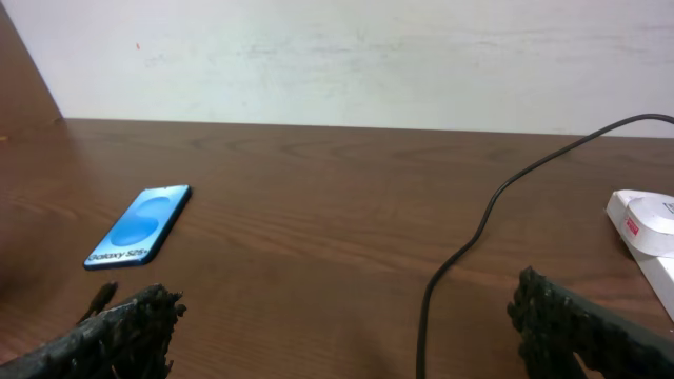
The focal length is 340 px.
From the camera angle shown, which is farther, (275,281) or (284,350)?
(275,281)

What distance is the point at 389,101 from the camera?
59.7 cm

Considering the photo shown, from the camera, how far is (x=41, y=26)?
0.76 metres

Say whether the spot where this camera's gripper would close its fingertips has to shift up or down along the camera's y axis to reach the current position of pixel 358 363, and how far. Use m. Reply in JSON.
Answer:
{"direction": "down", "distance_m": 0.096}

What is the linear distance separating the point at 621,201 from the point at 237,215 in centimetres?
41.3

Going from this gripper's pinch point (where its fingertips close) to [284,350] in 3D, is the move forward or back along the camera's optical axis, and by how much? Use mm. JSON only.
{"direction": "forward", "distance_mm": 173}

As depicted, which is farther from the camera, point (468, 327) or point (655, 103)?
point (655, 103)

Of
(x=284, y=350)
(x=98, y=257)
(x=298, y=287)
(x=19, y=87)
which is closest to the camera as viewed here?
(x=284, y=350)

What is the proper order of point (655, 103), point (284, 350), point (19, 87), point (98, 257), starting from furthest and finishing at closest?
point (19, 87) > point (655, 103) > point (98, 257) > point (284, 350)

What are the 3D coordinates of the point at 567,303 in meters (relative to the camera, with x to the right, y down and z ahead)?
(0.051, 0.026, 0.075)

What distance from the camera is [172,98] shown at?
29.44 inches

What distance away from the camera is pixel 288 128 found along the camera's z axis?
0.67 meters

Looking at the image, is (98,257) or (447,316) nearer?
(447,316)

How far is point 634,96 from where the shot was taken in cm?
48.0

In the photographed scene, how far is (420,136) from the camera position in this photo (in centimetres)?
58.2

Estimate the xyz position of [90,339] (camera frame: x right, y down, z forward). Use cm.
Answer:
(-4.9, 3.1, 6.8)

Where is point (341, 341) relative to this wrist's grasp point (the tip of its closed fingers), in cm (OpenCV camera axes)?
(0.6, 8.6, 17.4)

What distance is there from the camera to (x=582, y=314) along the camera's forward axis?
0.07 metres

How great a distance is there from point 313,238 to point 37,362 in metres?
0.32

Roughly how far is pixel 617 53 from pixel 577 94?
0.07 metres

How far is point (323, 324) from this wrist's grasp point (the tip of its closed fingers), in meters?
0.20

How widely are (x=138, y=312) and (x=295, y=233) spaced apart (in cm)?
31.2

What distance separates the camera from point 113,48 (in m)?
0.73

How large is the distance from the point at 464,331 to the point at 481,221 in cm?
14.5

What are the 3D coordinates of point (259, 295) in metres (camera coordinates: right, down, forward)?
(-0.069, 0.100, 0.317)

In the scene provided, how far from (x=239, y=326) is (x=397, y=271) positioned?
0.15 m

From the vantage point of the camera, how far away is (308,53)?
1.962 ft
